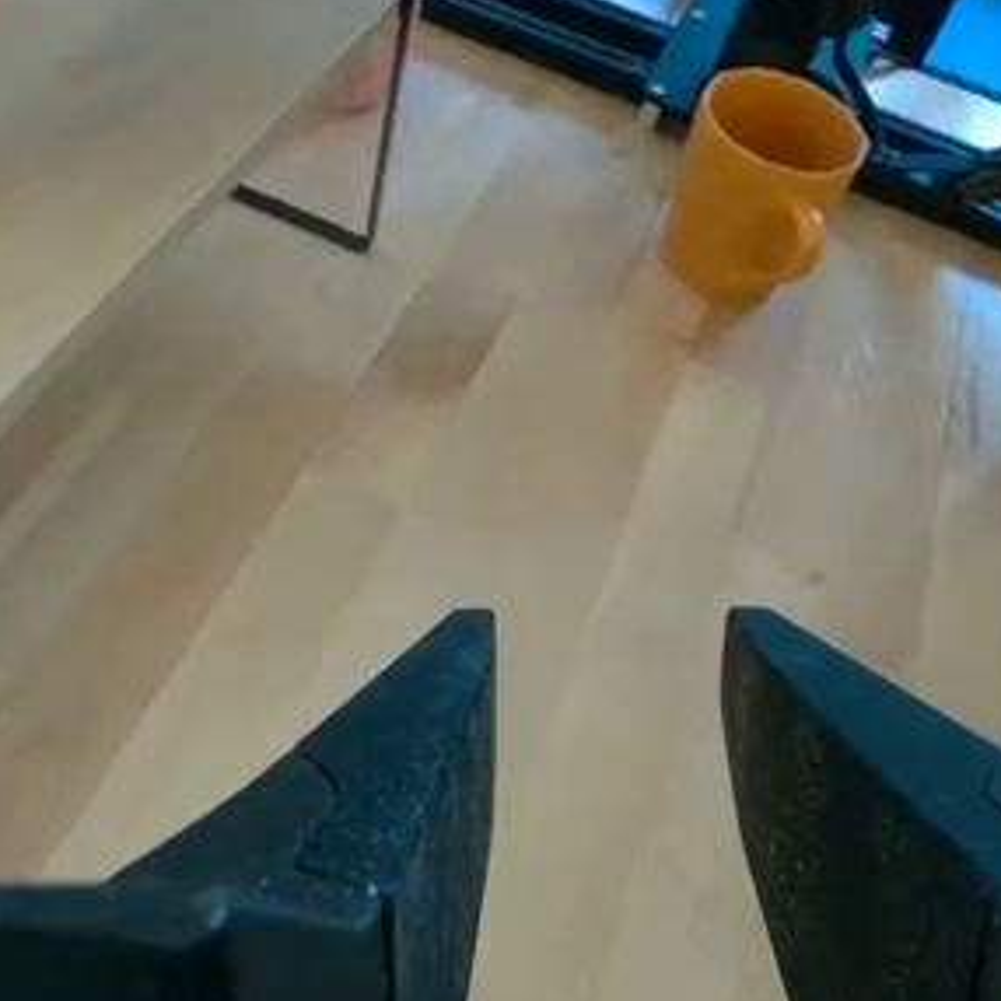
### Should a planner that only sees the left half of the picture be able to grasp the bright orange mug at pixel (743,236)?
no

### Is the bright orange mug at pixel (743,236) closest to the left or right edge of the photo?
right

